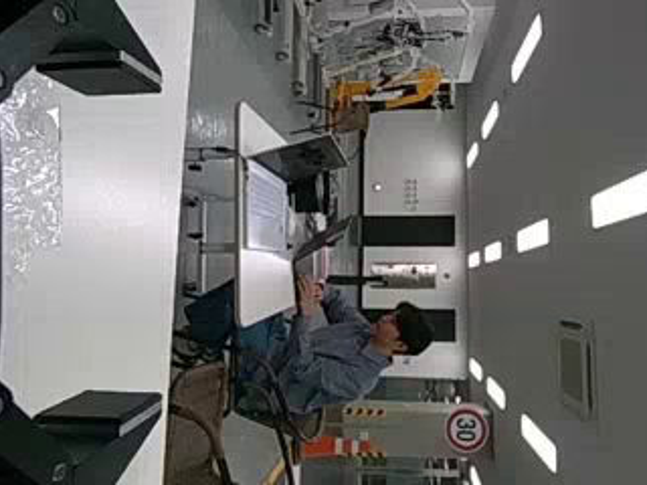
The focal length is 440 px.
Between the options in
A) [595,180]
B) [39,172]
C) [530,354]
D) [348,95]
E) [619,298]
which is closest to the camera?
[39,172]

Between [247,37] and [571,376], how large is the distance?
3.836 meters

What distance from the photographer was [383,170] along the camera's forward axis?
765.5 cm

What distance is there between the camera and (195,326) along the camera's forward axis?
1911 millimetres

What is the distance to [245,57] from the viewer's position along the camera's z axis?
10.243 ft

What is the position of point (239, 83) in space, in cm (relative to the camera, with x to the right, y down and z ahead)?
(-55.5, -107.2, 301.8)

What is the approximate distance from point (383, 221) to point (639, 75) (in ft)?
16.922

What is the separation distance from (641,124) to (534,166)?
2.104 metres

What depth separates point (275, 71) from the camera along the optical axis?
148.49 inches

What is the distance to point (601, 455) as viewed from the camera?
308.3 centimetres

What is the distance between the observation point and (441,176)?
7526 millimetres

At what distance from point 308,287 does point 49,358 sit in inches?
52.33

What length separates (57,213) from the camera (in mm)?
396

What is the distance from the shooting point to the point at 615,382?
9.488 ft

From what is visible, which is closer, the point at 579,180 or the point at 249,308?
the point at 249,308

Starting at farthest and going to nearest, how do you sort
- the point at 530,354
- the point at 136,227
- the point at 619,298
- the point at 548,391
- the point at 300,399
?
the point at 530,354, the point at 548,391, the point at 619,298, the point at 300,399, the point at 136,227

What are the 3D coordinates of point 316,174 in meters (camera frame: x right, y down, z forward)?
(-0.021, -0.243, 1.582)

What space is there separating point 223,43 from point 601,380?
356.6cm

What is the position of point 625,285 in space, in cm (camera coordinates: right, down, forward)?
(206.4, 29.8, 279.0)

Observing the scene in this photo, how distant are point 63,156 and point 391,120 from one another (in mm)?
7601

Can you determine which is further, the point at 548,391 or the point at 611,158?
the point at 548,391

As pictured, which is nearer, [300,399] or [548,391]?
[300,399]

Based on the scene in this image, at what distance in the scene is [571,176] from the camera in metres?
3.768
